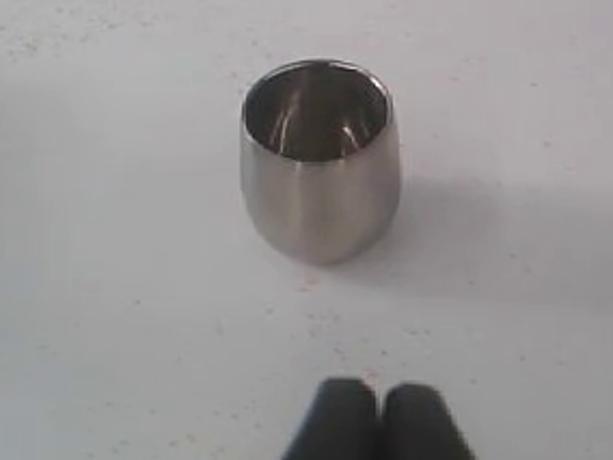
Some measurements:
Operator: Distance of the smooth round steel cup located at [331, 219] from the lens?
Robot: The smooth round steel cup located at [331, 219] sits about 18.5 in away.
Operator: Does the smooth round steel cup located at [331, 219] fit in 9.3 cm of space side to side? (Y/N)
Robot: Y
